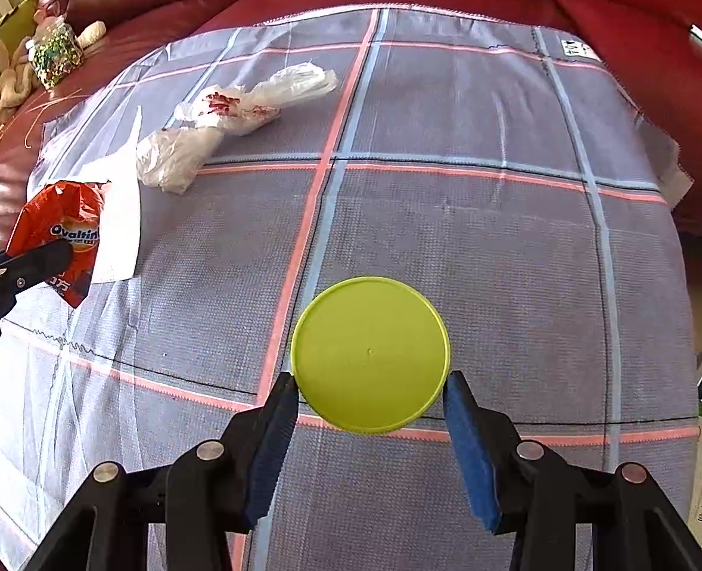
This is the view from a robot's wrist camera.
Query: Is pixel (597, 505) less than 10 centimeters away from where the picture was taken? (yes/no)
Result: yes
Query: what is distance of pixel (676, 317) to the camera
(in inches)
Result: 5.8
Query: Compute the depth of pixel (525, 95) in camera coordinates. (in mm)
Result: 235
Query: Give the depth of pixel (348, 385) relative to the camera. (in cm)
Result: 11.8
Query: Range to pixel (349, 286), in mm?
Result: 131
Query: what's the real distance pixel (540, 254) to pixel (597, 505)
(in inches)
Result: 5.7
